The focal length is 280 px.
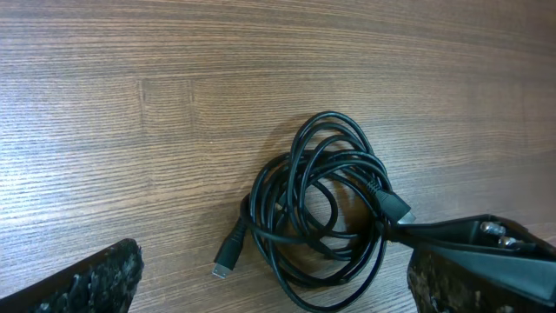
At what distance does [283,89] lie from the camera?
0.25 meters

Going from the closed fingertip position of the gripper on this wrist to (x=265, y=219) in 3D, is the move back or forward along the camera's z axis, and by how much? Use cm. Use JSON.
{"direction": "forward", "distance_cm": 12.7}

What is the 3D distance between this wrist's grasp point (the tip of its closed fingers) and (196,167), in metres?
0.14

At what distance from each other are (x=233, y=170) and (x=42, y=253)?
0.453 feet

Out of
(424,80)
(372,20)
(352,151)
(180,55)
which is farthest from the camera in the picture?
(424,80)

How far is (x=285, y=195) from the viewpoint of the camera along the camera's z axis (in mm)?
230

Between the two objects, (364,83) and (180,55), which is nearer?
(180,55)

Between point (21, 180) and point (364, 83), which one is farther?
point (364, 83)

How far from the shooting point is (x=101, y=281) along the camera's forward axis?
0.07 m

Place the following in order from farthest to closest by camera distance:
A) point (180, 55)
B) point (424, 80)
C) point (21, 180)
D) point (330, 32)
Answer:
point (424, 80)
point (330, 32)
point (180, 55)
point (21, 180)

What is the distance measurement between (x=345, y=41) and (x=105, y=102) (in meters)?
0.22

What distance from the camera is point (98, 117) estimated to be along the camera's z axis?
7.85 inches

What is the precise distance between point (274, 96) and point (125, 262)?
0.626ft

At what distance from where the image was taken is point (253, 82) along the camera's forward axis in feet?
0.80

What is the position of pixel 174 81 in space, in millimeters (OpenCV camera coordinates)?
(-82, -60, 220)

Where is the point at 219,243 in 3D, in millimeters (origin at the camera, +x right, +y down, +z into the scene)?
(-47, 68, 225)

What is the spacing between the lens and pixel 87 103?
19.7 centimetres

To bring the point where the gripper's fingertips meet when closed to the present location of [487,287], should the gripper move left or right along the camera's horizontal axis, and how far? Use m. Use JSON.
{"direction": "right", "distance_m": 0.050}

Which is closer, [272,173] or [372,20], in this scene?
[272,173]

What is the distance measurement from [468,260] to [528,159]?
0.35 meters

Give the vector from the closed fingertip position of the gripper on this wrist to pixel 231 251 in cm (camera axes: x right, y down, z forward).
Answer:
(-3.4, 3.6, 11.2)

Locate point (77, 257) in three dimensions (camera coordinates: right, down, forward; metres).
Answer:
(-0.137, 0.068, 0.190)

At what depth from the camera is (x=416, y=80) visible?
316 millimetres

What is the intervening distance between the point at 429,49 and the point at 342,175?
7.63 inches

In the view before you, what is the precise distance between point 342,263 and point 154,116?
0.21m

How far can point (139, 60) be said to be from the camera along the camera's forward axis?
0.21 m

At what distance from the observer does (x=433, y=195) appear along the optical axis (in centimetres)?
31.4
